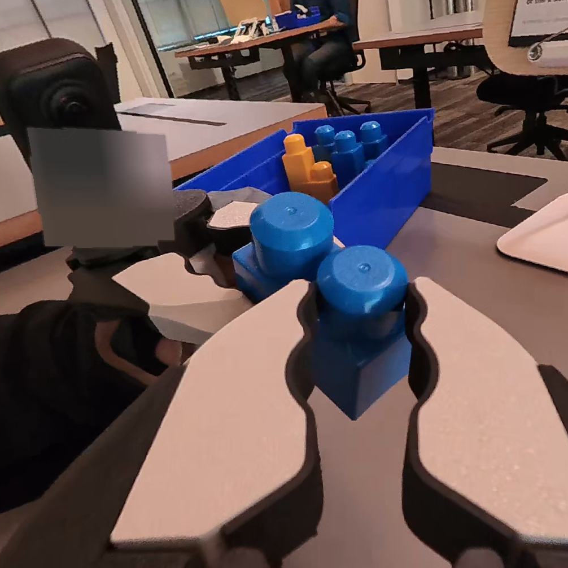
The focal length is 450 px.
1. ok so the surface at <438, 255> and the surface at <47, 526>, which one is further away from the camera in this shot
the surface at <438, 255>
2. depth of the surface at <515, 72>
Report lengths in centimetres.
39.6cm
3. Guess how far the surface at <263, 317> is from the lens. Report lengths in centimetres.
11.0cm
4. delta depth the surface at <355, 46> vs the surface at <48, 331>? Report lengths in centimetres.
198.1cm
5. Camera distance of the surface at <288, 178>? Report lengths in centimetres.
65.5cm
